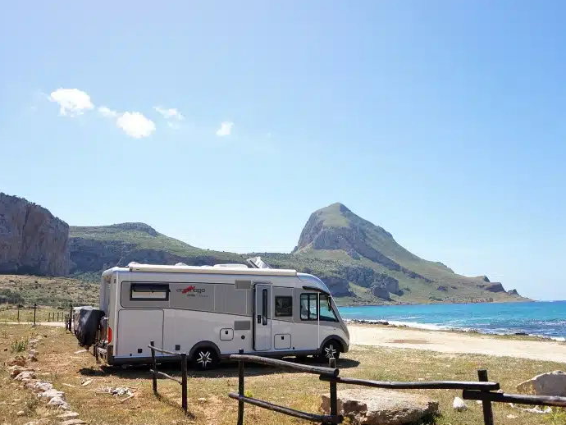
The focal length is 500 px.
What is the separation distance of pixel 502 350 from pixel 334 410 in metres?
22.4

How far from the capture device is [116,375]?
1314 centimetres

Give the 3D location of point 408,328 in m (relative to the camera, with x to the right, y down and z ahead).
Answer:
(12.32, 11.39, 48.49)

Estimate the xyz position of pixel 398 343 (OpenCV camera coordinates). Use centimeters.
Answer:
(693, 789, 2978)

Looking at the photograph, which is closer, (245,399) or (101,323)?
(245,399)

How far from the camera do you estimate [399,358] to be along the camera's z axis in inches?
737

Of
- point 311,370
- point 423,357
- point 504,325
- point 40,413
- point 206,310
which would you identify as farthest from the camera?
point 504,325

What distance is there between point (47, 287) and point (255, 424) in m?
67.8

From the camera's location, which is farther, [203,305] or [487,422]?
[203,305]

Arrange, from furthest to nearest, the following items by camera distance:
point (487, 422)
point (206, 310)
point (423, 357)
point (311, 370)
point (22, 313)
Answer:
point (22, 313)
point (423, 357)
point (206, 310)
point (311, 370)
point (487, 422)

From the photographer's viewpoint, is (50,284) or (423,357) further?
(50,284)

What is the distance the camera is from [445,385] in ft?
17.4

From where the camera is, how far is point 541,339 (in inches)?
1399

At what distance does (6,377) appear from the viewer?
36.7ft

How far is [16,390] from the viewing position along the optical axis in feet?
31.9

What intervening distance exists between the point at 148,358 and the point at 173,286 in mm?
2066

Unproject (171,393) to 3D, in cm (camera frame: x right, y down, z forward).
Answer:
(-232, 375, 1021)

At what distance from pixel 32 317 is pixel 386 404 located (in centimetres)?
3440

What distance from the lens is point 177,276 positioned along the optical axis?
1443cm

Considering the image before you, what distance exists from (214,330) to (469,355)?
38.9 ft

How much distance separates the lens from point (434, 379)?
12.9 m

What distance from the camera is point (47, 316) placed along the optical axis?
37217 millimetres

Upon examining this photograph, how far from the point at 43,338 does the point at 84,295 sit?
44.8 meters
